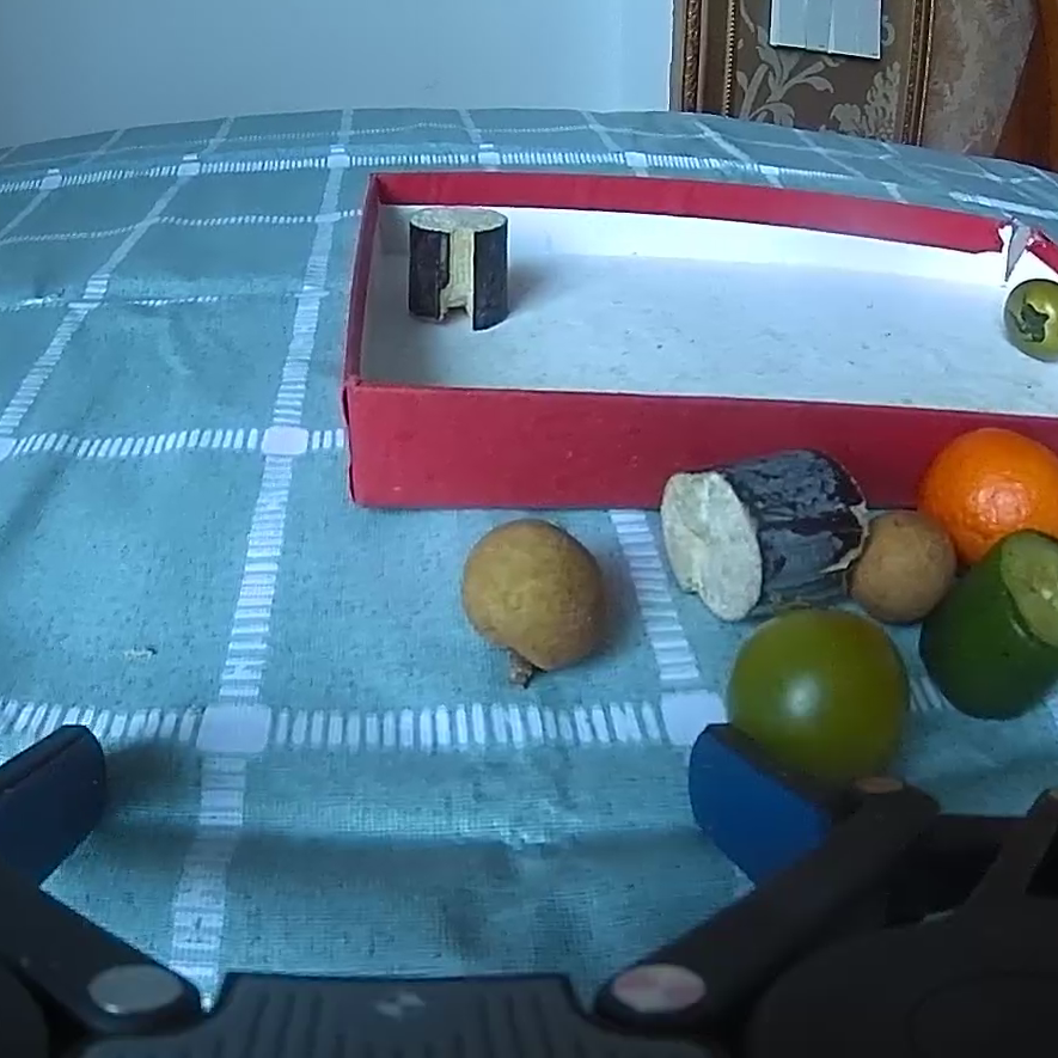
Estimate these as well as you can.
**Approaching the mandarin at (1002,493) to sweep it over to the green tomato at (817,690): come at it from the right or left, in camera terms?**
right

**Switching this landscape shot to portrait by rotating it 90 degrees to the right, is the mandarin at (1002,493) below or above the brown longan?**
below

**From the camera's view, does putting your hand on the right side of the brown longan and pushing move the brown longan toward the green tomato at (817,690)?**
no

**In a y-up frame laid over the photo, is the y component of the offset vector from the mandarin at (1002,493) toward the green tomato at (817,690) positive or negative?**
negative

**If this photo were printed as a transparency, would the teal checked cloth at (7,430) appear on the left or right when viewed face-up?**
left

